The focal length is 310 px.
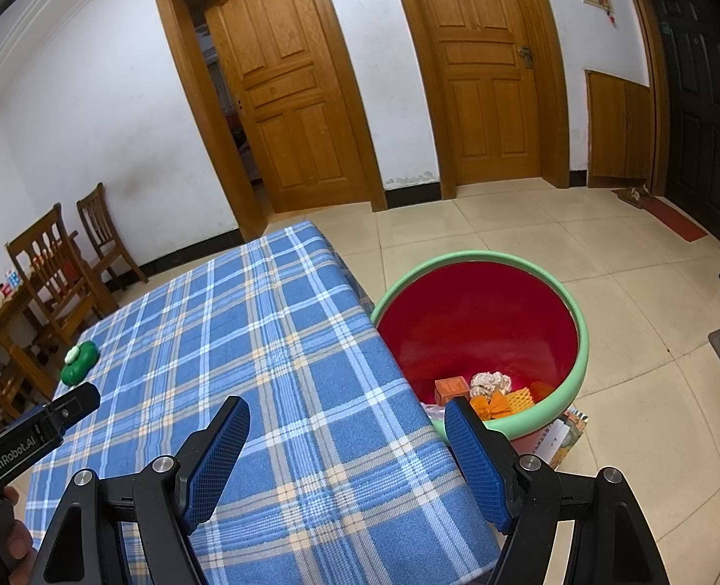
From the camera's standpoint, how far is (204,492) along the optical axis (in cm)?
6.2

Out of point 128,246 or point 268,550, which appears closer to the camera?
point 268,550

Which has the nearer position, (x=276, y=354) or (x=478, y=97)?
(x=276, y=354)

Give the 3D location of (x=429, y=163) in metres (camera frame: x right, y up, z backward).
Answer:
(0.419, 0.788, -1.735)

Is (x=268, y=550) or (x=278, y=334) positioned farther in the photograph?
(x=278, y=334)

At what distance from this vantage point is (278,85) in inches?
65.62

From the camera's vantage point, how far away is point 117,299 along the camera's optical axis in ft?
6.650

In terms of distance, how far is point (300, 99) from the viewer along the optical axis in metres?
1.716

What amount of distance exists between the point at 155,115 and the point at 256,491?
7.108 feet

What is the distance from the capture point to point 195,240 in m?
2.005

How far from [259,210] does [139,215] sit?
0.951 metres

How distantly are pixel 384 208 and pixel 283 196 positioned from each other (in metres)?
0.815

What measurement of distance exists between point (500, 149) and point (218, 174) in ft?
6.204

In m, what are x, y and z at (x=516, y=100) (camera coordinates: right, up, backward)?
(1.068, 1.339, -1.622)

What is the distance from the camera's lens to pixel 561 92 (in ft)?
4.437

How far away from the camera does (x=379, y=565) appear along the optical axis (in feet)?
0.407

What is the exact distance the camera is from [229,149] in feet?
5.776

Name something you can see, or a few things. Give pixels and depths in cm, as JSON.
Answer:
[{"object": "beige tiled floor", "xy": [606, 276], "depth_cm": 101.3}]
